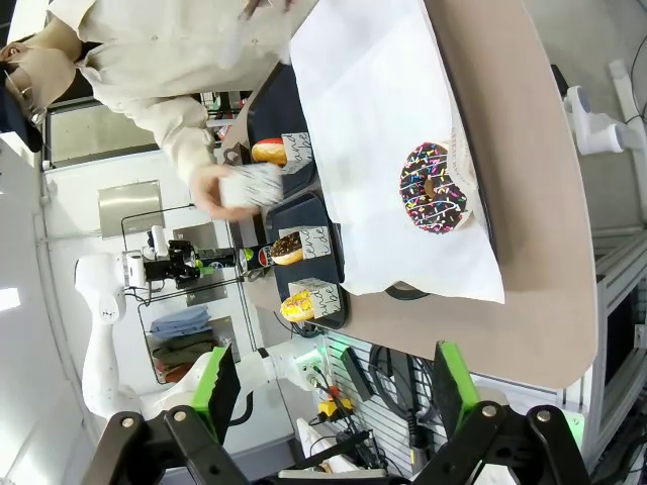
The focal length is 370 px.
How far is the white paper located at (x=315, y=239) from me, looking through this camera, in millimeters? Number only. 653
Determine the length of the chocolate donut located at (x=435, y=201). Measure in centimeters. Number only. 8.6
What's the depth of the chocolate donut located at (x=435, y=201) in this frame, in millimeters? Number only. 344
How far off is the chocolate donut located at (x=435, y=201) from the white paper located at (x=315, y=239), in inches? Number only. 13.1
